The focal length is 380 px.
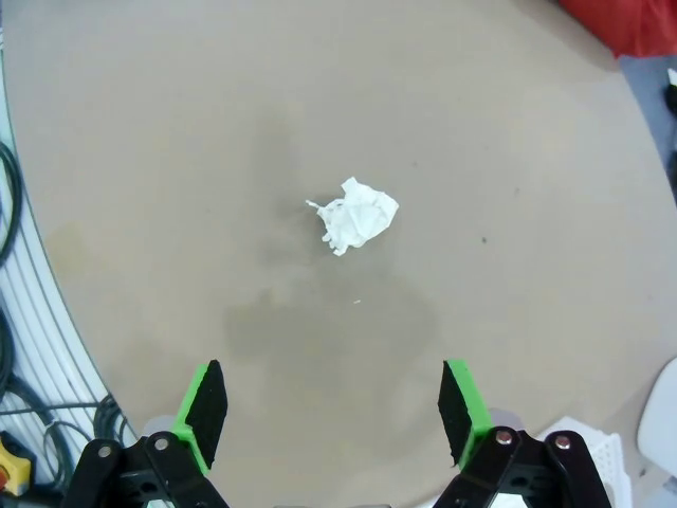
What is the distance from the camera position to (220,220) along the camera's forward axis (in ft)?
0.934

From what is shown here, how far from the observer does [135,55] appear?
10.73 inches

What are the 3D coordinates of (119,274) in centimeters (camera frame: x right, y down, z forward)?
(-18.1, 0.9, 28.2)

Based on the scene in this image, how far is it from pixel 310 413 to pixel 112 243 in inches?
8.45

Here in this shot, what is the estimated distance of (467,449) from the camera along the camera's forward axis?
0.097 m

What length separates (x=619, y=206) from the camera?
303 millimetres

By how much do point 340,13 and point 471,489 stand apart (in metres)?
0.337

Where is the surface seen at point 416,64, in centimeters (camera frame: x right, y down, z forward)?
(6.4, -16.5, 28.6)

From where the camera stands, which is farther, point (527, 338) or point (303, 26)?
point (527, 338)

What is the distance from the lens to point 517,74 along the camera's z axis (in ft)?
0.955

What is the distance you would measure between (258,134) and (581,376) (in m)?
0.362

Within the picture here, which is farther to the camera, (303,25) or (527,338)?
(527,338)

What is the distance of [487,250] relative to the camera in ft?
0.974

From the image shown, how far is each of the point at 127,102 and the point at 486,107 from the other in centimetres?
30.5

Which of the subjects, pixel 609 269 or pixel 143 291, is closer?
pixel 143 291

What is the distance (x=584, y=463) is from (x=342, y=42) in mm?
317

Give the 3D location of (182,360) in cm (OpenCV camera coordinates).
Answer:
(-12.7, 7.9, 28.9)

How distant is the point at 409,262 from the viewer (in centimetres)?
29.4

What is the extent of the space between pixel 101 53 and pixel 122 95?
6.0 centimetres

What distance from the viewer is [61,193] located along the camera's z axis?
27.5 centimetres

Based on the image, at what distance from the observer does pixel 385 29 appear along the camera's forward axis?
0.283m
